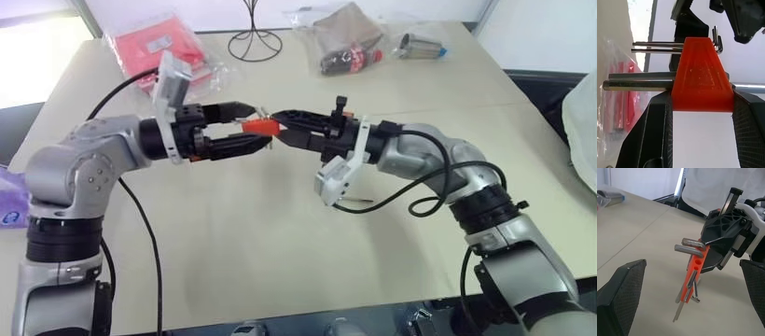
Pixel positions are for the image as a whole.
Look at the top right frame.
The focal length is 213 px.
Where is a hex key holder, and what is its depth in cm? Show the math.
Location: (702, 75)
Opposite edges: (676, 73), (726, 75)
Apparent size = √((726 − 676)² + (75 − 73)²) = 50 px
Physical size ≈ 2.4 cm
Depth = focal length × physical size / apparent size = 213 × 2.4 / 50 = 10.2 cm
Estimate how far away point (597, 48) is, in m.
0.449
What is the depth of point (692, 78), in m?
0.101
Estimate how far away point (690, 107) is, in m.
0.094
